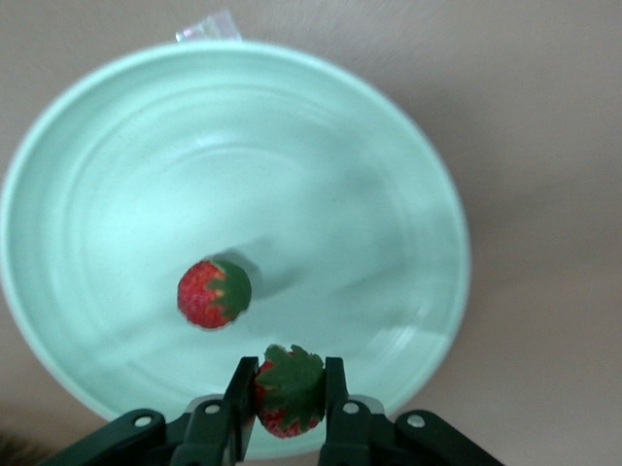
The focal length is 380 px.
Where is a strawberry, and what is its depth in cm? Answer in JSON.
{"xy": [287, 387], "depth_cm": 13.3}
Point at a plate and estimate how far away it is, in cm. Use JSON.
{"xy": [409, 175], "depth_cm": 15.5}
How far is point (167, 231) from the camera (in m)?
0.172
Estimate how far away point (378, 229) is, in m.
0.174
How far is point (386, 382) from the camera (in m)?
0.191
